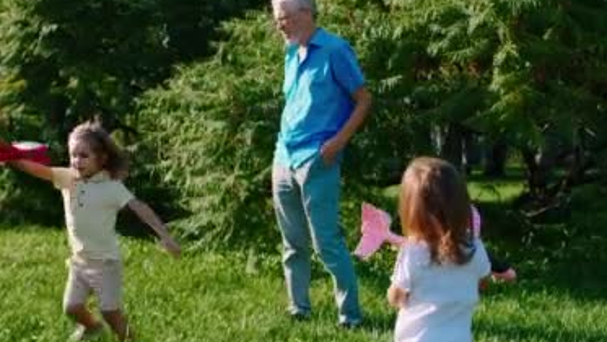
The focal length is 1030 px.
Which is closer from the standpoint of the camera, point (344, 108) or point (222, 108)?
point (344, 108)

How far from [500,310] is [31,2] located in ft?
22.2

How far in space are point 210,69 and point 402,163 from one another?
198 cm

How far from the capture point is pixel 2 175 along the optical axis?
40.2 ft

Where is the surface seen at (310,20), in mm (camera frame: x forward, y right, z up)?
(5934, 36, 861)

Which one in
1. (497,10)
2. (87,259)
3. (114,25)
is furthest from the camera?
(114,25)

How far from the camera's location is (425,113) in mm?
8066

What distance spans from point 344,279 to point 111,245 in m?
1.38

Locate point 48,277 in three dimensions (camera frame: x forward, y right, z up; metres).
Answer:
(7.50, -1.88, -0.78)

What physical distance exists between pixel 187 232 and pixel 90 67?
3482 millimetres

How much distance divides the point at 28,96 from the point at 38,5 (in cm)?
130

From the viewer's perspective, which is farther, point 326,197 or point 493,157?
point 493,157

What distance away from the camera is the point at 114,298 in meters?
5.35

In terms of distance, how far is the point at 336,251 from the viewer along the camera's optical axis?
6046 millimetres

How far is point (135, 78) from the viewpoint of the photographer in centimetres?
1193

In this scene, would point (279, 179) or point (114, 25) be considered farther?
point (114, 25)

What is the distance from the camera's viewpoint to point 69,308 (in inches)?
211

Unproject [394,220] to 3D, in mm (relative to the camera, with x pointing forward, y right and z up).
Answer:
(8768, 772, -422)

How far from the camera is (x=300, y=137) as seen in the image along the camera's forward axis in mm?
6060

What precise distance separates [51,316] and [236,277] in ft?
6.57

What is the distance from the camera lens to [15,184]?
39.9 ft

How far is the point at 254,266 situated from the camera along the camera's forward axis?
8.10 metres

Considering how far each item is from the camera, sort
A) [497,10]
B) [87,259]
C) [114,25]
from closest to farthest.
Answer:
[87,259]
[497,10]
[114,25]
